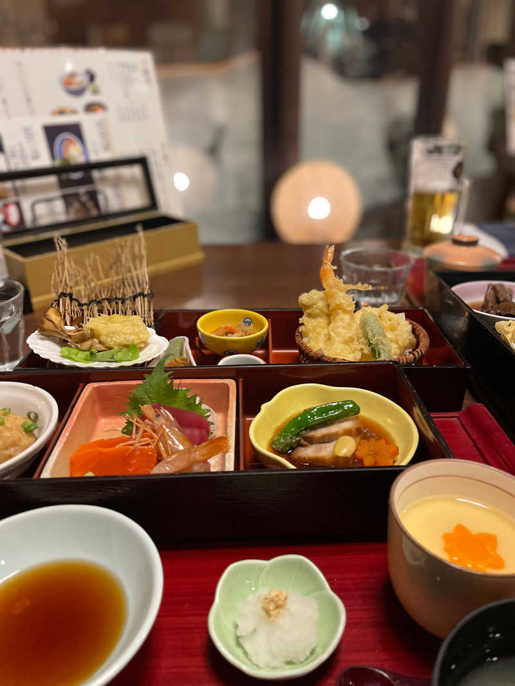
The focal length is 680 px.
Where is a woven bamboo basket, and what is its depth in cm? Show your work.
Location: (401, 360)
Edge pixels: (299, 352), (429, 346)
Span in pixels = √((429 - 299)² + (352 - 346)²) = 130 px
True span ≈ 11.0 cm
Distance = focal length · true span / span in pixels = 680 · 11.0 / 130 = 57.5 cm
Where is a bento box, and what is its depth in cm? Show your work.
Location: (287, 352)
Edge pixels: (29, 352), (465, 370)
Span in pixels = √((465 - 29)² + (370 - 352)²) = 436 px
True span ≈ 40.5 cm
Distance = focal length · true span / span in pixels = 680 · 40.5 / 436 = 63.2 cm
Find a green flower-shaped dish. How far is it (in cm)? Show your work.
Location: (286, 581)
Edge pixels: (212, 607), (345, 614)
Span in pixels = √((345 - 212)² + (614 - 607)²) = 133 px
True span ≈ 8.0 cm
Distance = focal length · true span / span in pixels = 680 · 8.0 / 133 = 40.9 cm
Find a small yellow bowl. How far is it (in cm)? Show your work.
Location: (324, 396)
Edge pixels: (253, 420), (412, 419)
Span in pixels = √((412 - 253)² + (420 - 419)²) = 159 px
True span ≈ 12.3 cm
Distance = focal length · true span / span in pixels = 680 · 12.3 / 159 = 52.6 cm
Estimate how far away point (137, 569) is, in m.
0.422
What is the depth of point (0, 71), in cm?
90.3
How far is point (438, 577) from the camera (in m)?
0.380
